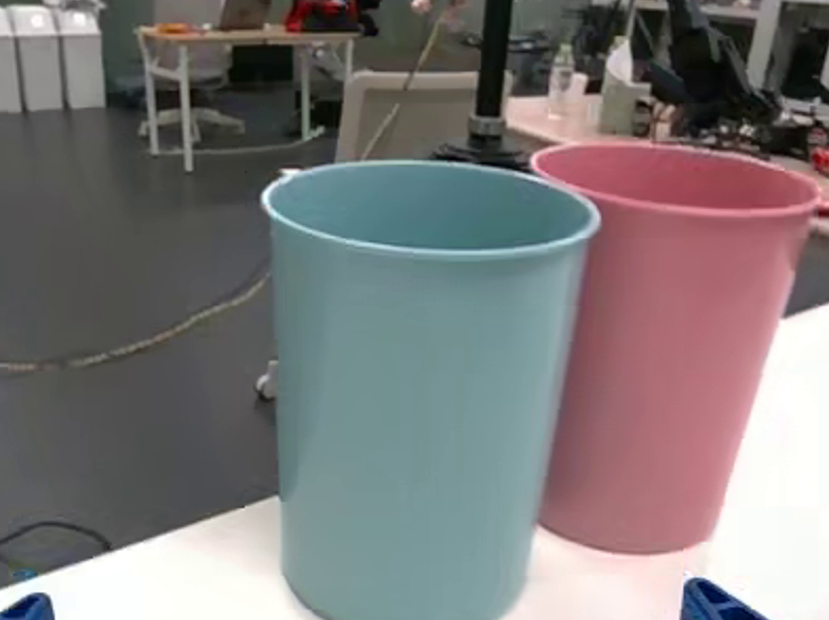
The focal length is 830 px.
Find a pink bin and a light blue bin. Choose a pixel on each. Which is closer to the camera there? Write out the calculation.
Pink bin: pixel (678, 332), depth ~ 44.3 cm
Light blue bin: pixel (422, 403), depth ~ 37.3 cm
Compare the depths: 37.3 < 44.3
Answer: light blue bin
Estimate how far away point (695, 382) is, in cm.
45.9
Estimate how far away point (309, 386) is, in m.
0.39
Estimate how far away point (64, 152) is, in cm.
526.0
